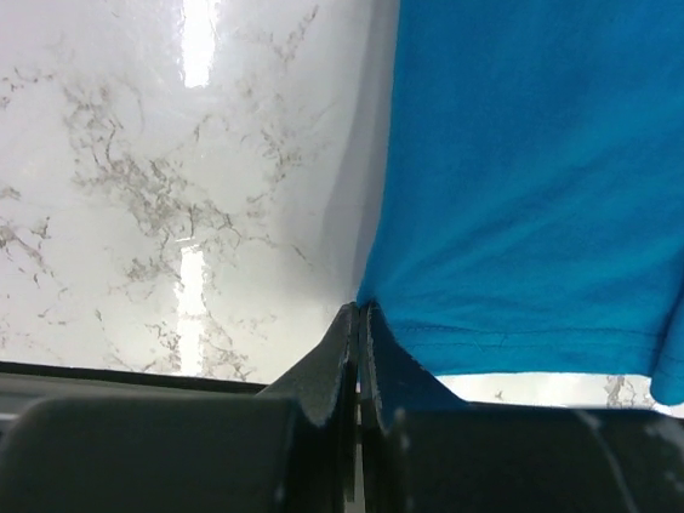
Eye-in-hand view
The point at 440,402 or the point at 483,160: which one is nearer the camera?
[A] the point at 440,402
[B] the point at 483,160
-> [A]
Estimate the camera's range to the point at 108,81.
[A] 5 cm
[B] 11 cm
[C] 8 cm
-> [B]
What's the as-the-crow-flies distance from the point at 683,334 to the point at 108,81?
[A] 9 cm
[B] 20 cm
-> [B]
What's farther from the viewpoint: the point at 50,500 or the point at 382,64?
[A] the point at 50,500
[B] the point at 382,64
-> [B]
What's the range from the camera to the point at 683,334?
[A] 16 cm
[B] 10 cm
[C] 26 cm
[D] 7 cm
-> [A]
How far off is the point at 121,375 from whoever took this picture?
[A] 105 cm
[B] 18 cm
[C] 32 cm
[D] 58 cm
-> [B]
